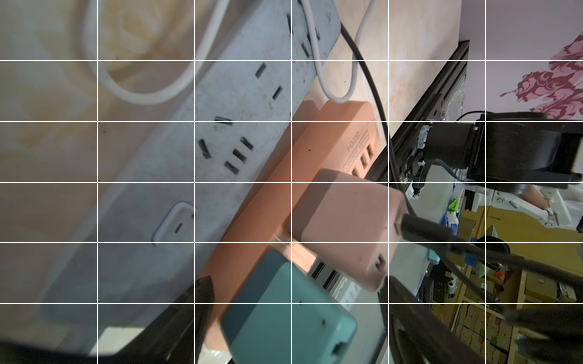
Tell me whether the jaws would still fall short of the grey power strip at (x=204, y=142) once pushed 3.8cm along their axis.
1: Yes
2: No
2
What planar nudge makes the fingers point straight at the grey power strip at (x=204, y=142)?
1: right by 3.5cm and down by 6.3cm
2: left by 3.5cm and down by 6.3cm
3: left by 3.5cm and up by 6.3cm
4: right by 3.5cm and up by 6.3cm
3
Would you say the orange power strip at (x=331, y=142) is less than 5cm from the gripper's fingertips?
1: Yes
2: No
2
